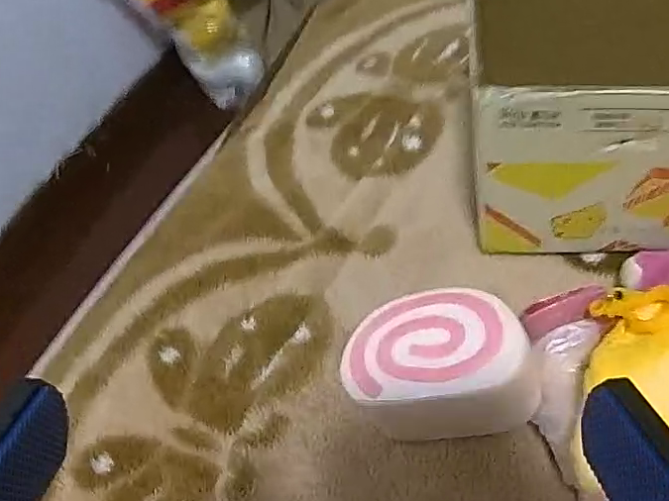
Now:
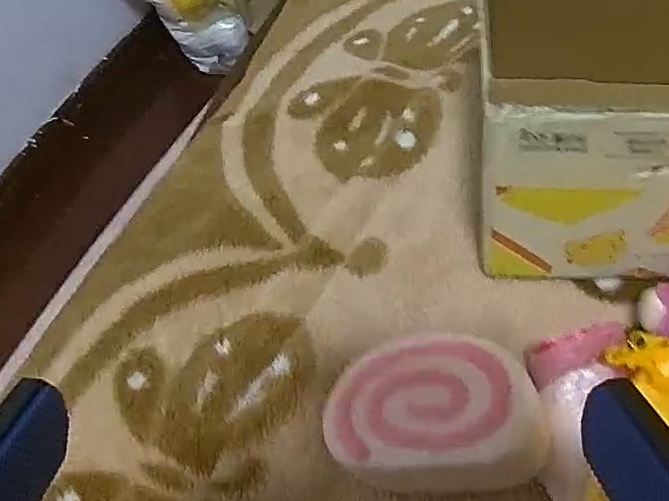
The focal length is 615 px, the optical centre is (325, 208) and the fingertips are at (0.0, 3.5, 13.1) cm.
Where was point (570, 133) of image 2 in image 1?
[545, 110]
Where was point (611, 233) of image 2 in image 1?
[590, 206]
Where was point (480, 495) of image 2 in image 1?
[481, 438]
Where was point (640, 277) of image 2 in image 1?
[622, 250]
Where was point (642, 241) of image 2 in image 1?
[619, 213]
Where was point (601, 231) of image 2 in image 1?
[581, 205]
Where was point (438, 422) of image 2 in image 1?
[439, 356]
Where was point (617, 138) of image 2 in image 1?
[586, 113]
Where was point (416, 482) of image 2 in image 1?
[424, 424]
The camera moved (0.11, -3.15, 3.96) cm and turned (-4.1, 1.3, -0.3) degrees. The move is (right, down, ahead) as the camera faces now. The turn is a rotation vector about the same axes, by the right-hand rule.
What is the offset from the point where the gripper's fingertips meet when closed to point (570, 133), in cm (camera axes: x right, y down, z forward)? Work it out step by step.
Same point in image 1: (545, 110)
Lens distortion: noticeable, but triangulation still works here
With the camera's turn undone = (545, 110) rotated by (4.1, -1.3, 0.3) degrees = (533, 66)
Parallax in y = 66 - 133 = -67 px
Pixels from centre = 66 - 208 = -142 px
Depth = (focal length * move down - pixels from centre * move ahead) / parallax = (615 * (-3.15) - (-142) * 3.96) / (-67) = (-1937.25 - (-562.32)) / (-67) = -1374.93 / (-67) = 20.5 cm
Right of the camera ≈ 8.7 cm
Down from the camera ≈ -2.7 cm
From the fingertips = (right, down, depth) - fingertips = (8.7, -2.7, 20.5) - (0.0, 3.5, 13.1) = (8.7, -6.2, 7.4) cm
Is that point where the fingertips would close? no
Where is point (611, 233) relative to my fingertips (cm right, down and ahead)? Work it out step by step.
Same point in image 1: (590, 206)
Lens distortion: noticeable, but triangulation still works here
With the camera's turn undone = (590, 206) rotated by (4.1, -1.3, 0.3) degrees = (574, 163)
Parallax in y = 163 - 233 = -70 px
Pixels from centre = 163 - 208 = -45 px
Depth = (focal length * move down - pixels from centre * move ahead) / parallax = (615 * (-3.15) - (-45) * 3.96) / (-70) = (-1937.25 - (-178.2)) / (-70) = -1759.05 / (-70) = 25.1 cm
Right of the camera ≈ 12.6 cm
Down from the camera ≈ 1.1 cm
From the fingertips = (right, down, depth) - fingertips = (12.6, 1.1, 25.1) - (0.0, 3.5, 13.1) = (12.6, -2.4, 12.0) cm
Is that point where the fingertips would close? no
